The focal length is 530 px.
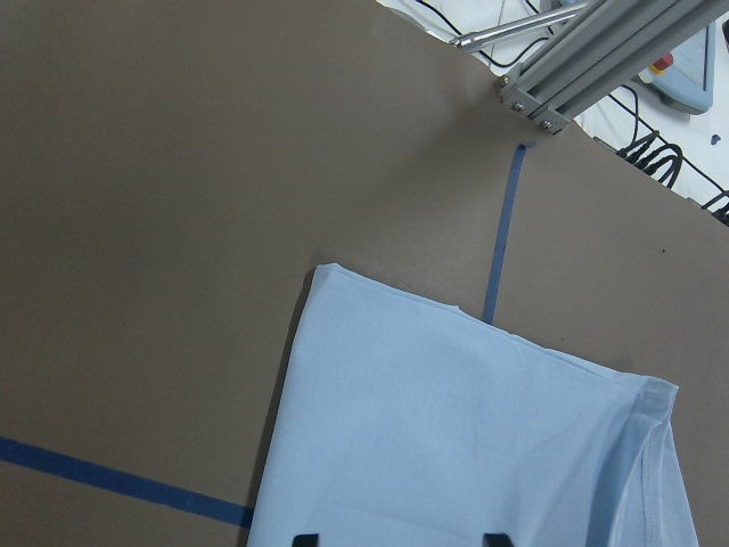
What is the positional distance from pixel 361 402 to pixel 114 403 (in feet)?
0.474

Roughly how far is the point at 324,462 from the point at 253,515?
0.049 metres

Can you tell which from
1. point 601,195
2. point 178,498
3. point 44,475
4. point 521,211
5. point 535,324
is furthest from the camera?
point 601,195

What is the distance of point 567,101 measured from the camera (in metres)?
0.452

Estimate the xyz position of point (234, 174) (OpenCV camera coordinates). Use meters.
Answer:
(-0.086, -0.067, 0.348)

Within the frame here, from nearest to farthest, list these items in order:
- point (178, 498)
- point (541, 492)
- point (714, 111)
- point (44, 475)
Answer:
point (44, 475) < point (178, 498) < point (541, 492) < point (714, 111)

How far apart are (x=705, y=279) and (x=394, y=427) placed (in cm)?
38.7

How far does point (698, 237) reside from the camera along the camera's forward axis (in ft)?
1.799

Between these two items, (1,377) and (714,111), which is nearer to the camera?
(1,377)

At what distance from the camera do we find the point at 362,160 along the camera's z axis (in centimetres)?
39.5

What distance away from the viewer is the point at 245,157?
0.355m

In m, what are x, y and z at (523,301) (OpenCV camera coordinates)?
(0.127, 0.020, 0.424)

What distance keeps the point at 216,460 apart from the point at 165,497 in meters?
0.031

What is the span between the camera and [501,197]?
0.444m

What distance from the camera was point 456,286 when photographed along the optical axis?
0.399m

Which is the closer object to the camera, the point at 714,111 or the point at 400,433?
the point at 400,433

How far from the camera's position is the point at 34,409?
26.6 centimetres

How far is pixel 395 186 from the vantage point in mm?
401

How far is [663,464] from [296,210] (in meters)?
0.364

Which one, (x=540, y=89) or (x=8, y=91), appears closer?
(x=8, y=91)

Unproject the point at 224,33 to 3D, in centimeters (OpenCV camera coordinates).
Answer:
(-9.9, -17.2, 37.4)

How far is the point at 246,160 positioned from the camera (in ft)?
1.164

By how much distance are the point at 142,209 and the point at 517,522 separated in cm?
32.1
